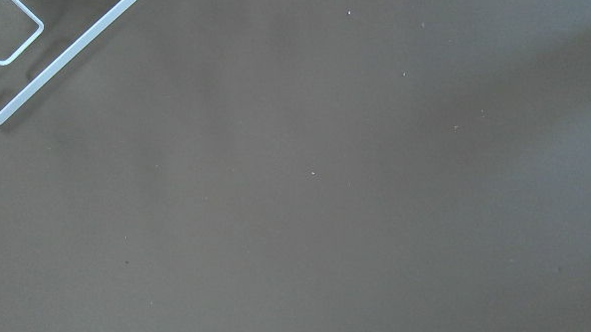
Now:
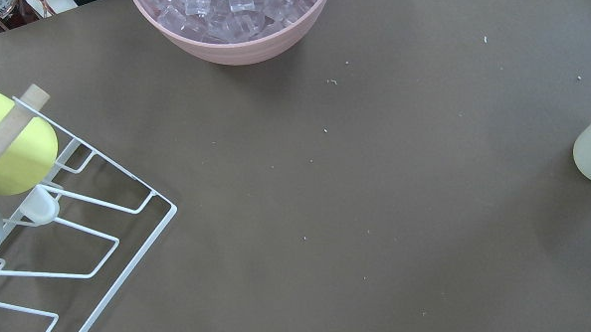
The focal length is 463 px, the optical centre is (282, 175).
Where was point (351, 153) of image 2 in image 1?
out of view
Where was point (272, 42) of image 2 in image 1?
out of view
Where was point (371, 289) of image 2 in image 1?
[408, 89]
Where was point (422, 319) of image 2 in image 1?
[453, 133]
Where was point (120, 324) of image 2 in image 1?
[116, 56]
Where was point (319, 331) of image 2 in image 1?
[340, 118]
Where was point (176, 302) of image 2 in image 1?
[185, 48]
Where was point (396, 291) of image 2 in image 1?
[434, 97]
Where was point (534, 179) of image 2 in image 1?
out of view
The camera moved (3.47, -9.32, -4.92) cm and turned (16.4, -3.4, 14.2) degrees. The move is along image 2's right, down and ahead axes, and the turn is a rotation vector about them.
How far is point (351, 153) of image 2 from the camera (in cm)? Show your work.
Same point in image 1: out of view, so can't triangulate
Estimated depth ~ 45.8 cm
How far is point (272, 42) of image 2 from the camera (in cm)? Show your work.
Same point in image 1: out of view, so can't triangulate
Estimated depth ~ 40.1 cm
